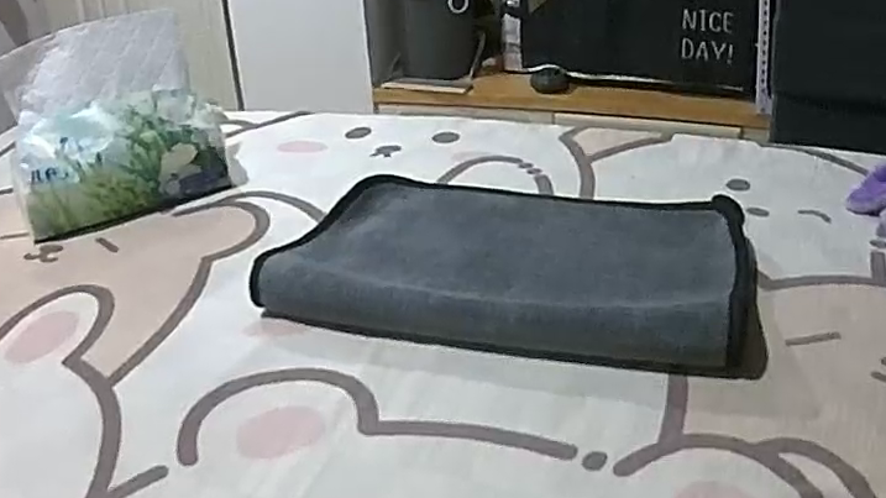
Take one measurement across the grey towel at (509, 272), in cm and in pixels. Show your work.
Real size ~ 30.7 cm
Edge pixels: (259, 257), (754, 287)
Size in pixels = sqrt((754 - 259)**2 + (287 - 257)**2) = 496 px
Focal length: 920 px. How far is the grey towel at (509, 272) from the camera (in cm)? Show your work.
Depth = focal length * real size / size in pixels = 920 * 30.7 / 496 = 56.9 cm
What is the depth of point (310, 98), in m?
2.530
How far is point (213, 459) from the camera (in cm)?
46.2
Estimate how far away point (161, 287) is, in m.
0.615
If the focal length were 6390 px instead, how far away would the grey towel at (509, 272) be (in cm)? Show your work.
Depth = focal length * real size / size in pixels = 6390 * 30.7 / 496 = 395.5 cm
